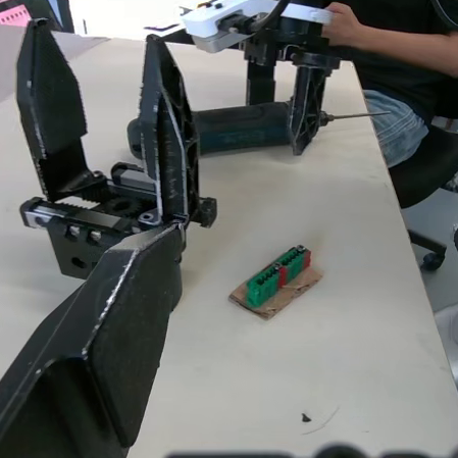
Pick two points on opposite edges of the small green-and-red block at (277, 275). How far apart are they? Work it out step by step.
Physical size ≈ 1.5 cm
Edges: (269, 265), (285, 285)
Size in the image = √((285 − 269)² + (285 − 265)²) = 26 px
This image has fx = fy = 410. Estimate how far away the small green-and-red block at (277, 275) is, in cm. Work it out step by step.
Depth = focal length × physical size / size in the image = 410 × 1.5 / 26 = 23.7 cm
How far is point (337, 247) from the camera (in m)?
0.274
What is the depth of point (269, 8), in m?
0.278
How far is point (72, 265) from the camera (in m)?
0.183
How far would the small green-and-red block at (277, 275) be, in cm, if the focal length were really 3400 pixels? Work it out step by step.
Depth = focal length × physical size / size in the image = 3400 × 1.5 / 26 = 196.2 cm
